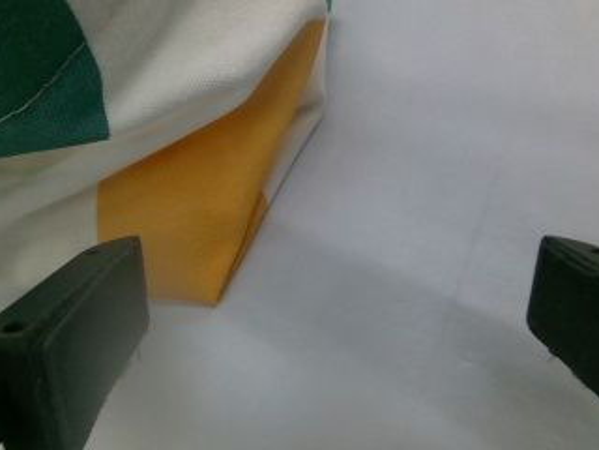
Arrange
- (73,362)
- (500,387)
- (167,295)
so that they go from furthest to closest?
(167,295) → (500,387) → (73,362)

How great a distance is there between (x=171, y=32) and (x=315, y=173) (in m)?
0.071

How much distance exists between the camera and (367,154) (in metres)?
0.153

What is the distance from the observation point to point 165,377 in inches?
5.21

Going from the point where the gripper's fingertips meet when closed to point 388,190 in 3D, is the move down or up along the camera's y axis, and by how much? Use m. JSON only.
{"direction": "up", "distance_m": 0.019}

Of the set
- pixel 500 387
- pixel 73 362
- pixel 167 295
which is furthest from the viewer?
pixel 167 295

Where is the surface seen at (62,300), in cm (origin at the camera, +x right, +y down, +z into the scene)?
(-3.8, 1.2, 6.4)

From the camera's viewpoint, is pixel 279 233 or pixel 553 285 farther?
pixel 279 233

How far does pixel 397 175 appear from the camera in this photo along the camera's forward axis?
5.78 inches

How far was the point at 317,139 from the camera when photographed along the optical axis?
0.160 m

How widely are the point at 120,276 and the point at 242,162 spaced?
0.203 feet

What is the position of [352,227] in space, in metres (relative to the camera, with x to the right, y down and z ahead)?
(0.019, 0.001, 0.142)

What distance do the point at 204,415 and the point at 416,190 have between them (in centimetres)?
10.1

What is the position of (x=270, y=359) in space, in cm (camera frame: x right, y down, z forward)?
(-0.9, 4.2, 12.9)

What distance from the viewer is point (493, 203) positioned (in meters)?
0.136

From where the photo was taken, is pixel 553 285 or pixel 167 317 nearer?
pixel 553 285

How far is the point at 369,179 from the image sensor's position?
0.148 metres

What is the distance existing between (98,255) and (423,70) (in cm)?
14.1

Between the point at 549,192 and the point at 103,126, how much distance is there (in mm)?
135

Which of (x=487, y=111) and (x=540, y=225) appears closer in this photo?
(x=540, y=225)

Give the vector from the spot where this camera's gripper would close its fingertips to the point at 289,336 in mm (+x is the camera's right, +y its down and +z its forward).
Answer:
(-12, 29, 18)

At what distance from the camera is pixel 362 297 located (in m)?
0.131

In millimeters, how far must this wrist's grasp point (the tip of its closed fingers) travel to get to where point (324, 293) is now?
27

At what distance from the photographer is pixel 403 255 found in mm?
134

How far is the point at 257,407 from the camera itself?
0.124 metres

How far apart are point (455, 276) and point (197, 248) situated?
8.3 cm

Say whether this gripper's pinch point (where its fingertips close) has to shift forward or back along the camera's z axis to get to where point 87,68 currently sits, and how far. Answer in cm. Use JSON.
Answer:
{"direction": "back", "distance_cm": 2.3}
